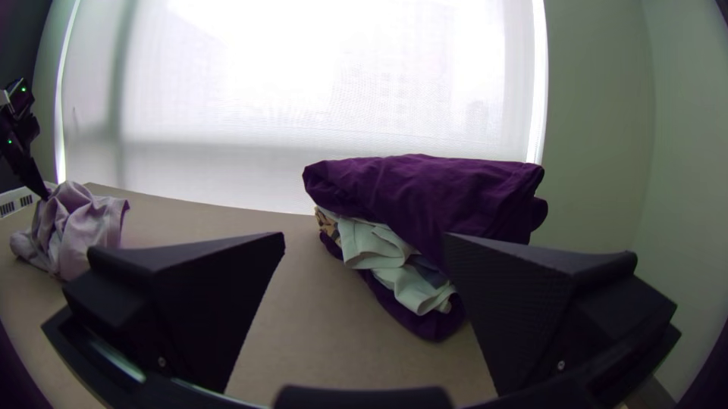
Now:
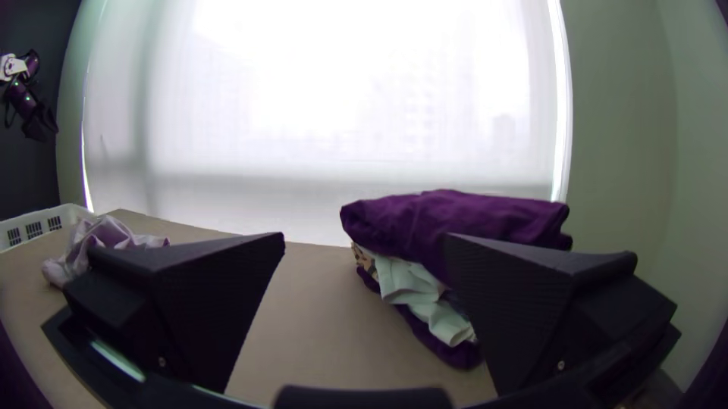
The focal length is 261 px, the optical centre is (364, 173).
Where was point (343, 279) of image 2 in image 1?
[305, 245]
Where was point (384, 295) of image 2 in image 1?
[346, 259]
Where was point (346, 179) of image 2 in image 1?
[314, 147]
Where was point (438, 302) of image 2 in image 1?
[404, 267]
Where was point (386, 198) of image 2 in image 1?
[351, 159]
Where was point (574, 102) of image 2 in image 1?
[551, 82]
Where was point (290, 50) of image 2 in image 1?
[264, 17]
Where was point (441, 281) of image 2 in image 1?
[408, 243]
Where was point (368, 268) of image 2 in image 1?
[331, 233]
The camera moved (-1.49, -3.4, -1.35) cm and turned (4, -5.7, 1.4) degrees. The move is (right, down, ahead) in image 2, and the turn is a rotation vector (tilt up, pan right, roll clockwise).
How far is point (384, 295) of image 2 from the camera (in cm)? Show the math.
Same point in image 1: (346, 259)
Lens distortion: too large to triangulate
Depth by eye ~ 32.8 cm
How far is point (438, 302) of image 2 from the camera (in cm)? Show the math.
Same point in image 1: (404, 267)
Lens distortion: too large to triangulate
Depth by eye ~ 28.9 cm
